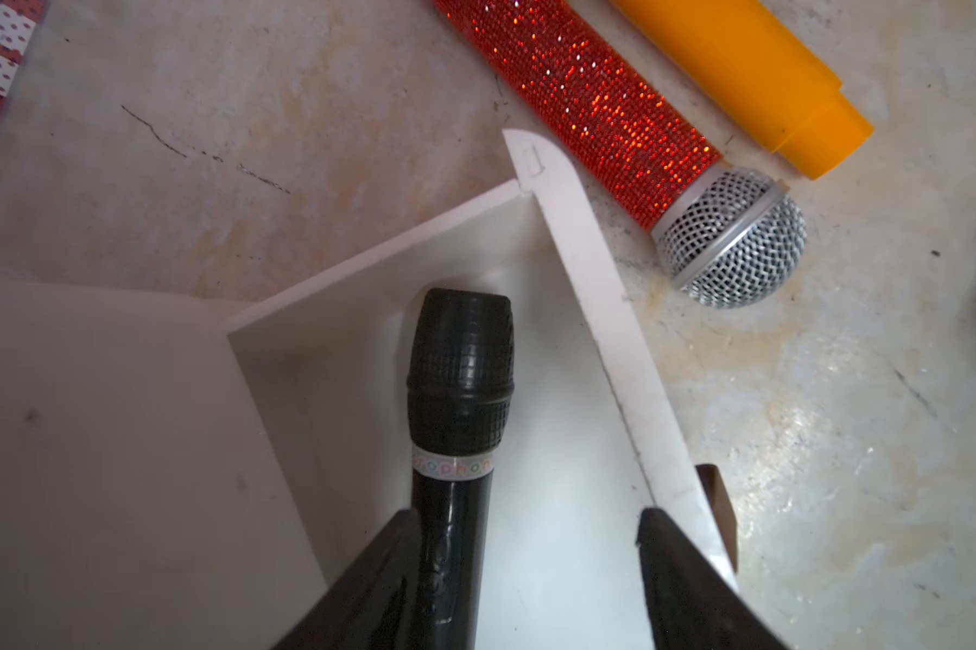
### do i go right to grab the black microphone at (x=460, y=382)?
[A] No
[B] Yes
[A]

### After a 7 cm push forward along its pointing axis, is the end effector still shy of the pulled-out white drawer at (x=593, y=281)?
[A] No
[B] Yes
[A]

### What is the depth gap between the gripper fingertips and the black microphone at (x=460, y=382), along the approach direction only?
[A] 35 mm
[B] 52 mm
[B]

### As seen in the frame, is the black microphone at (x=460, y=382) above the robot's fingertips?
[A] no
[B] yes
[B]

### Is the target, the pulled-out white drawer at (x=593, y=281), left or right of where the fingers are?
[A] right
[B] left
[A]

